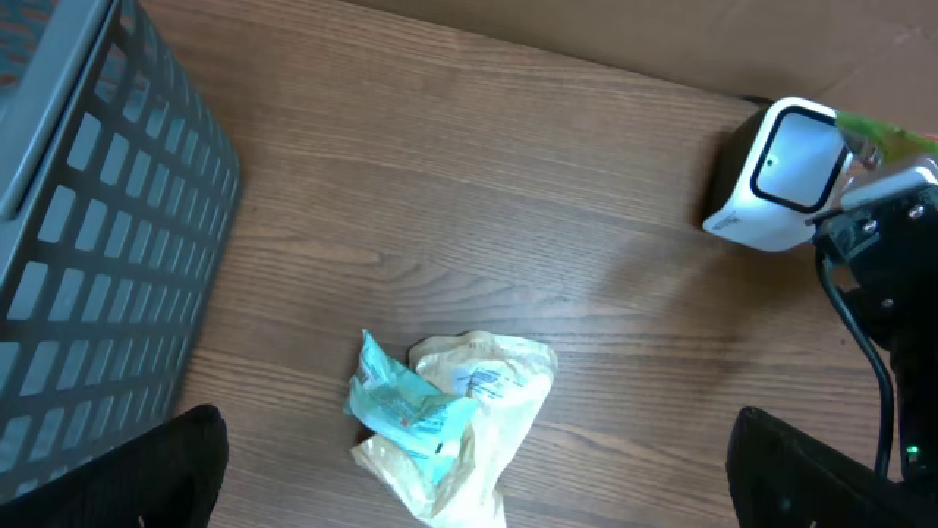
Query: Relative to the hand, does the blue packet at (421, 417) fall on the left or right? Tell me briefly.
Result: Looks like left.
Query: Quick check: fingertips to the blue packet at (421, 417), along the approach axis, how far? Tell me briefly.
Result: 21.0cm or so.
